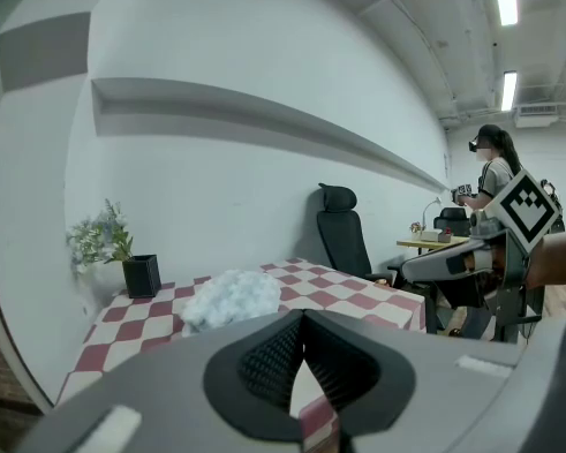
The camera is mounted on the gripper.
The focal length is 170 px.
far object pixel (369,331) vs pixel (378,249): Pixel (378,249)
pixel (378,249) distance from pixel (160,284): 1.579 m
camera-nearest of pixel (233,232) and pixel (371,308): Pixel (371,308)
measured distance pixel (371,308) to pixel (369,331): 0.395 m
